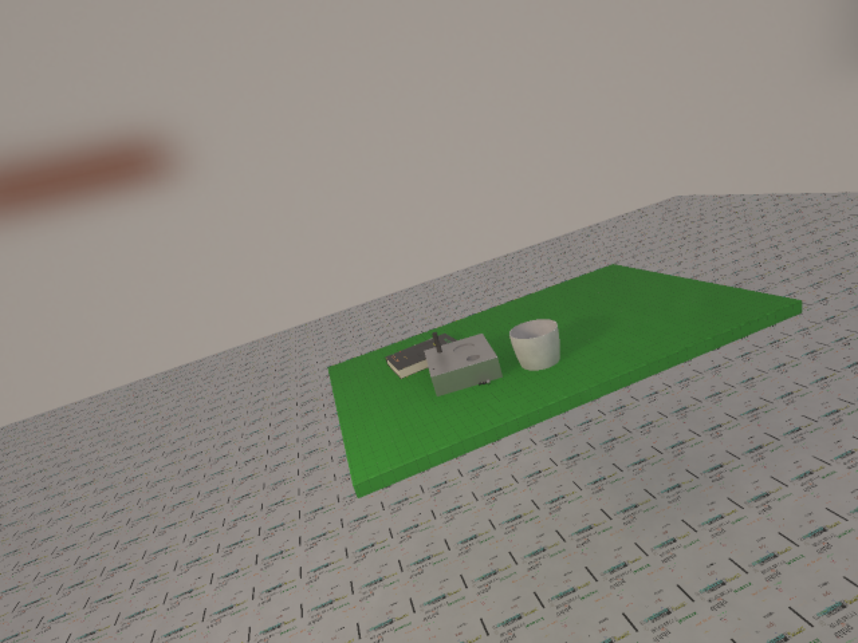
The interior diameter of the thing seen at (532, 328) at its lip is 9.8 cm.
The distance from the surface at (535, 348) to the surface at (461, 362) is 15.6 cm.
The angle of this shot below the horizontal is 18°.
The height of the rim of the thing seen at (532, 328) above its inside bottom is 6.8 cm.
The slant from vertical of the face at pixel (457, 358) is 87°.
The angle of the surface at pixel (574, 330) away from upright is 90°.
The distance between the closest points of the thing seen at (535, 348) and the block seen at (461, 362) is 4.0 cm.
